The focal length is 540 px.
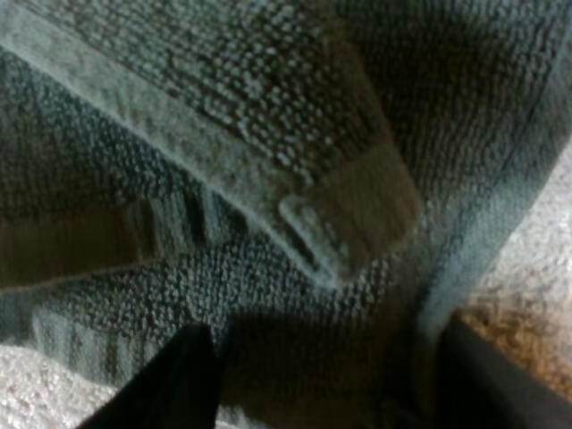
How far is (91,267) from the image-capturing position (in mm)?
110

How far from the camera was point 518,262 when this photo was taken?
0.324 feet

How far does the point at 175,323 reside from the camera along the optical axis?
10.8 cm

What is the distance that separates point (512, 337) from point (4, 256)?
0.326 ft

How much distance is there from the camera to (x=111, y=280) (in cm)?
11.0

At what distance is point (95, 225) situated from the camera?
10.9 cm

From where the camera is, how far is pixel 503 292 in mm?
100

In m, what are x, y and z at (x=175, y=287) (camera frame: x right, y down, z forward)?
(-0.024, 0.012, 0.107)

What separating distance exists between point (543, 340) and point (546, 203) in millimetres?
26

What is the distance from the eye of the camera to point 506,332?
0.102m

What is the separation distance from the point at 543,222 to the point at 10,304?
107mm

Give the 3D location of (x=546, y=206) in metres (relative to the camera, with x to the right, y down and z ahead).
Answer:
(0.044, -0.003, 0.096)

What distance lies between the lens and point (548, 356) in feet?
0.334

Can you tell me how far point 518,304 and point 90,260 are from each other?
83mm

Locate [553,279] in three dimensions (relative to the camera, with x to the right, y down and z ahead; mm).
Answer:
(46, 10, 99)

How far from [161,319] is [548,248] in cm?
7.4

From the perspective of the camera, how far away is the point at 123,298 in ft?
0.361
